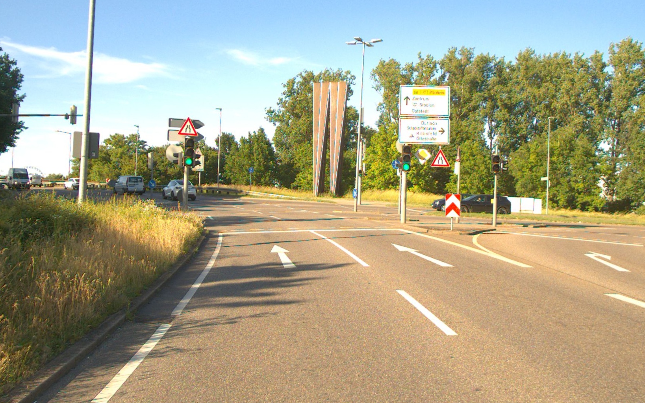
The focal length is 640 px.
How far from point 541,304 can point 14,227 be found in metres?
7.57

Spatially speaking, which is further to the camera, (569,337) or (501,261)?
(501,261)

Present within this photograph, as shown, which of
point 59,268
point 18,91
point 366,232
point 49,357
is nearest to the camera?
point 49,357

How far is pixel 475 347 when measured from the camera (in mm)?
6316

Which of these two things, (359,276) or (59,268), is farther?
(359,276)

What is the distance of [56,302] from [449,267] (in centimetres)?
811

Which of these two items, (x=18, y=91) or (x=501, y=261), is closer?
(x=501, y=261)

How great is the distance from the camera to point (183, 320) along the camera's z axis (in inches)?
303

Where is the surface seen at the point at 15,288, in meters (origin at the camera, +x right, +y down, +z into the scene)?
(-3.36, 0.91, 6.92)

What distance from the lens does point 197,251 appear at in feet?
51.1

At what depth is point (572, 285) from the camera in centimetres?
1069

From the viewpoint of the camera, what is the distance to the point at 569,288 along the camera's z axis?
10.5 meters

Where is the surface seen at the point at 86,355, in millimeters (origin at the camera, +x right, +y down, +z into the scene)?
(-2141, 1330, 5741)

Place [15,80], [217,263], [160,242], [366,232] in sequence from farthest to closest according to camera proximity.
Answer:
1. [15,80]
2. [366,232]
3. [217,263]
4. [160,242]

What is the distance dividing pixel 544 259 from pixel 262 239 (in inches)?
332

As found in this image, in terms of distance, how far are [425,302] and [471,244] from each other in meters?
9.27

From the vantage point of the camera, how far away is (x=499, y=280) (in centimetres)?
1122

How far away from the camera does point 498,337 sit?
6.85 meters

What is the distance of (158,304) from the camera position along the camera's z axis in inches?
336

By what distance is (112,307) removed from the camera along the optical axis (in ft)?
24.5

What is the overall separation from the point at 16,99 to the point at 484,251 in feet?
140

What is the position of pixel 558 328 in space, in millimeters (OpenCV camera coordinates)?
(2681, 1378, 7290)

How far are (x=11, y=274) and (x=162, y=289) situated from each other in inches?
120
